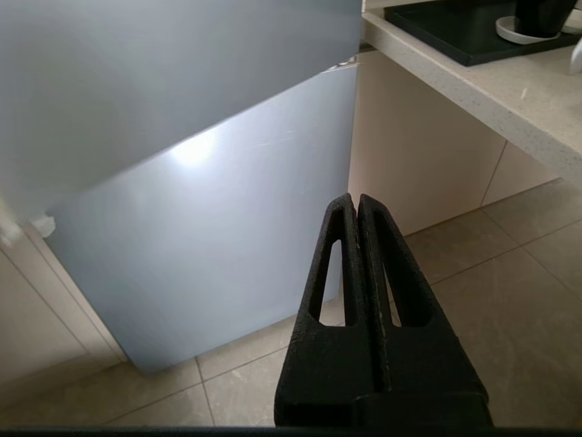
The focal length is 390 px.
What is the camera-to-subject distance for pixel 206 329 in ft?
3.574

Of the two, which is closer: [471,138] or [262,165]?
[262,165]

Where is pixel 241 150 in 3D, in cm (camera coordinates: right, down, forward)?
(-9.2, -12.9, 76.0)

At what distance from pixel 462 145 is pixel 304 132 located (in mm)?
608

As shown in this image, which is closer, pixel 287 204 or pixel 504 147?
pixel 287 204

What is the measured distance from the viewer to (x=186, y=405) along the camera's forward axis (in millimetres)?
1088

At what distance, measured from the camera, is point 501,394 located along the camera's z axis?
3.452 ft

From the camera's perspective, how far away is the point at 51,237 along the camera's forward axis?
28.58 inches

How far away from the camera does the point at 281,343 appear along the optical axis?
3.865 feet

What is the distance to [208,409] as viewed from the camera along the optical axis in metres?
1.076

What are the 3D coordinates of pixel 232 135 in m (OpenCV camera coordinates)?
(-0.105, -0.152, 0.731)

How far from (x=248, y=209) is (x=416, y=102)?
501 mm

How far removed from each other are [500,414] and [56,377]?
1.202 metres

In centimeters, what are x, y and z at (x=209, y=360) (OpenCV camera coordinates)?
(-23.5, 41.1, 117.2)

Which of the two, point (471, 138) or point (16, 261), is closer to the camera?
point (16, 261)

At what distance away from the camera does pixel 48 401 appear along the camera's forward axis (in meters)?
1.129

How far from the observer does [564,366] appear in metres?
1.103

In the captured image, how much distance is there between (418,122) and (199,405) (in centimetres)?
95.8

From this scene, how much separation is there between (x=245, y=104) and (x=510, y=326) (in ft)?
3.484

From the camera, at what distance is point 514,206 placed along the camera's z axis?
155.0 cm

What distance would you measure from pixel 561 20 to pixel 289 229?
0.662 meters
